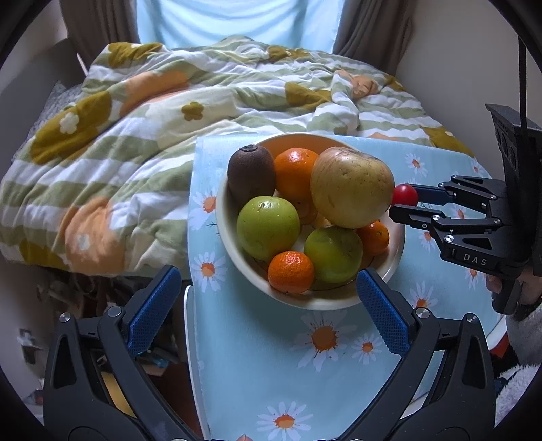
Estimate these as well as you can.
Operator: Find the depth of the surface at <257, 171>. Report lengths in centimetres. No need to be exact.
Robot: ~19 centimetres.
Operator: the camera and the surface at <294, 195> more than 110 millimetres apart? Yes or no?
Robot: Yes.
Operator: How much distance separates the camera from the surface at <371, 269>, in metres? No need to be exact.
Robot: ~0.10 metres.
